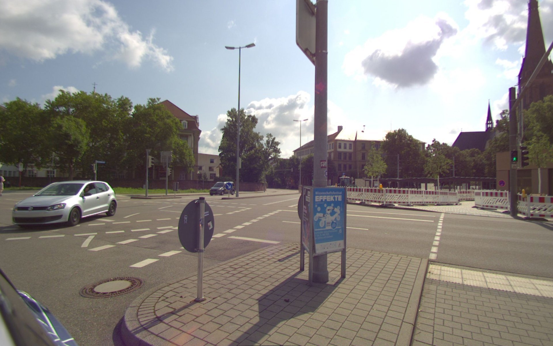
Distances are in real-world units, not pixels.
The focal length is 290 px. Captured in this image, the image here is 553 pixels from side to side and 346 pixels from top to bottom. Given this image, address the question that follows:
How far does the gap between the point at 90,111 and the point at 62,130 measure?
82.0 feet

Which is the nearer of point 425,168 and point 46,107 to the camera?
point 425,168

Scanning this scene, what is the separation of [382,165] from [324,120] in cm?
2797

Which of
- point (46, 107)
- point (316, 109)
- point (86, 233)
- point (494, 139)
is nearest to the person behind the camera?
point (316, 109)

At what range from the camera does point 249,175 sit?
7406cm

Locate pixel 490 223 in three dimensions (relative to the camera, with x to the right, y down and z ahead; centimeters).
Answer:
(764, 176, 1003)

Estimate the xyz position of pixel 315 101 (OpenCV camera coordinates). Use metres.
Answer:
(0.59, -0.93, 3.91)

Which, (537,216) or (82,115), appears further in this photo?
(82,115)

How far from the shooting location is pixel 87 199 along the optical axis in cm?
1009

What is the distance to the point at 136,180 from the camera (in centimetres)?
5999

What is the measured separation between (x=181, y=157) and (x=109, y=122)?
1574 cm

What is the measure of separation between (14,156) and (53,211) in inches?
2275

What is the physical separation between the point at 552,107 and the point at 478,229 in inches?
2754

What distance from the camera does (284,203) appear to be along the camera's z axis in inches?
799

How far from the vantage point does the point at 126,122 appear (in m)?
56.1

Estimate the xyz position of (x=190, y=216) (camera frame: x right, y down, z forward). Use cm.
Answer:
(-343, 178, 1200)

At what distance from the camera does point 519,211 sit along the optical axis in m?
13.7

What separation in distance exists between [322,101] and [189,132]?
75.9 metres

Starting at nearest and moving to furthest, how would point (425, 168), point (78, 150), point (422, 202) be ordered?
point (422, 202) → point (425, 168) → point (78, 150)

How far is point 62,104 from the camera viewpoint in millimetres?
52541

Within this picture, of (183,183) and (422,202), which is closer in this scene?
(422,202)

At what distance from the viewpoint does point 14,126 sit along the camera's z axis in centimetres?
5310

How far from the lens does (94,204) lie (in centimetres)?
1039
